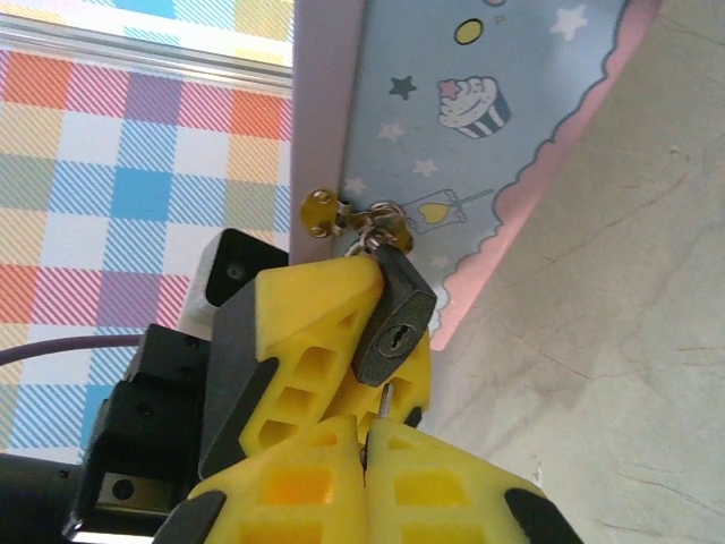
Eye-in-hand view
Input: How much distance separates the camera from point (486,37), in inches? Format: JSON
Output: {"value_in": 4.0}
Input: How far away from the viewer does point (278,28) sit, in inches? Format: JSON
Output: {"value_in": 28.2}
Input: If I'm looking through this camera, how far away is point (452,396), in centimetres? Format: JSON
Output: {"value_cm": 26.6}
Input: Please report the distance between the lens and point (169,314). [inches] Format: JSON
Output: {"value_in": 27.8}
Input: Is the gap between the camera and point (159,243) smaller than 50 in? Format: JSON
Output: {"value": true}
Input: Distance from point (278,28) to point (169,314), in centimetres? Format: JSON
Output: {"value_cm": 49.2}
